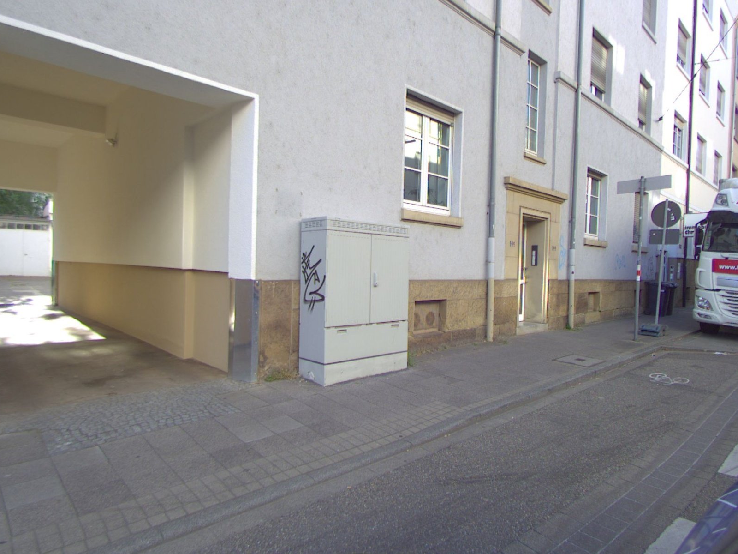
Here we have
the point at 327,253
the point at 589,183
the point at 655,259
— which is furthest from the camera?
the point at 655,259

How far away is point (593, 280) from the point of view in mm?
11760

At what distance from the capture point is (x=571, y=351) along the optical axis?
25.1 ft

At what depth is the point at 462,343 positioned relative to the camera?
25.6 ft

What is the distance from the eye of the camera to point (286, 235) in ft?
17.7

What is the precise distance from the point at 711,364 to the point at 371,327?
5.89 meters

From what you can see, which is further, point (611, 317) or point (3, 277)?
point (3, 277)

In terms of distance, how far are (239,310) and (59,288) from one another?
10.1 meters

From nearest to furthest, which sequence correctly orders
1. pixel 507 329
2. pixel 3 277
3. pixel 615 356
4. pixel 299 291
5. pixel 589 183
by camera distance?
pixel 299 291 < pixel 615 356 < pixel 507 329 < pixel 589 183 < pixel 3 277

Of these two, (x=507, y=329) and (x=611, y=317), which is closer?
(x=507, y=329)

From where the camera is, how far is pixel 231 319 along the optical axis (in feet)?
17.7

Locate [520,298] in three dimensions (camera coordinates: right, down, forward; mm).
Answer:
(3051, 408, 9232)

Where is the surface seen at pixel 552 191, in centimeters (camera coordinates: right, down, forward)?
(395, -176, 987)

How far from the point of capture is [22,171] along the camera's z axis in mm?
11819

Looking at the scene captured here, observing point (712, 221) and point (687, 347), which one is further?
point (712, 221)

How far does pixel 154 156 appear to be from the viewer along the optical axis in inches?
273

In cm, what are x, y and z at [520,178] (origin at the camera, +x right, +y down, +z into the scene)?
(293, -182, 885)

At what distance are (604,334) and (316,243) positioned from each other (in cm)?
713

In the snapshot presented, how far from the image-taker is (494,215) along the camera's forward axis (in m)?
8.26

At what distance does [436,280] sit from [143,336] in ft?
16.1

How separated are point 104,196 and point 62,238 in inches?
160

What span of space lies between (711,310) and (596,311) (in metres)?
2.43

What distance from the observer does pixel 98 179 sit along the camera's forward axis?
365 inches
